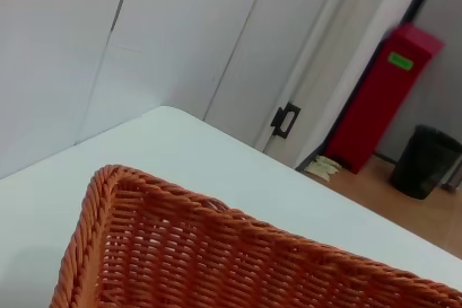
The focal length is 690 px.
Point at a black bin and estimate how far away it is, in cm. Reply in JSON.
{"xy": [425, 159], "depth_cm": 330.4}
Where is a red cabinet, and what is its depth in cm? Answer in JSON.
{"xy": [385, 93], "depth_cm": 319.5}
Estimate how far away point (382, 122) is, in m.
3.263
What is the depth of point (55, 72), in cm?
58.3
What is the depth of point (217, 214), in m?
0.458
